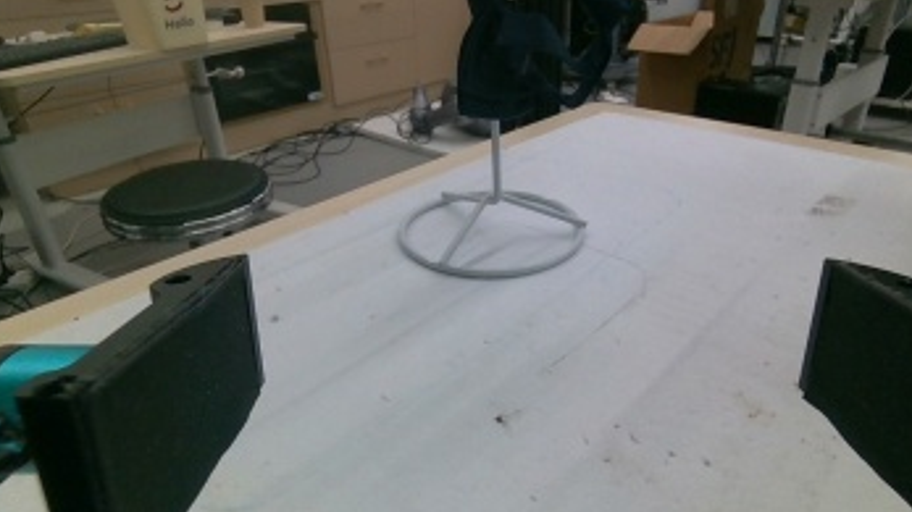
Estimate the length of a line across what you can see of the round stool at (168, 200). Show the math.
Real size ~ 30.8 cm
Opposite edges: (103, 200), (269, 200)
Size in pixels = 269 - 103 = 166 px
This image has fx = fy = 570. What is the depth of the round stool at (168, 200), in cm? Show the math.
Depth = focal length * real size / size in pixels = 570 * 30.8 / 166 = 105.8 cm
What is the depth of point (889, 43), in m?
2.65
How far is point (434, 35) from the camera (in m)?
3.12
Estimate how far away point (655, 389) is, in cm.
27.3
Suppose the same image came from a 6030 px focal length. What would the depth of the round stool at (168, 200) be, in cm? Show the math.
Depth = focal length * real size / size in pixels = 6030 * 30.8 / 166 = 1118.8 cm
